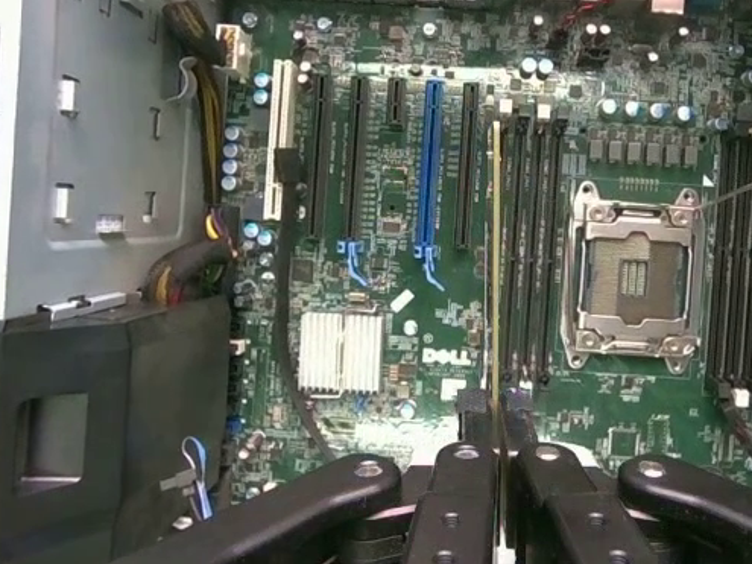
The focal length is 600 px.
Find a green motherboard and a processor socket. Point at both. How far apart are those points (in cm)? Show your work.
Green motherboard: at (468, 140), depth ≈ 32.6 cm
Processor socket: at (634, 254), depth ≈ 32.7 cm
Difference across the image ≈ 11.0 cm
Depth difference = 32.7 − 32.6 = 0.1 cm
Distance = √(difference across the image² + depth difference²) = √(11.0² + 0.1²) = 11.0 cm
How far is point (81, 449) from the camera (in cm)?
20.4
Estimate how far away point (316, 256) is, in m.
0.331
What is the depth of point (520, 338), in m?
0.327
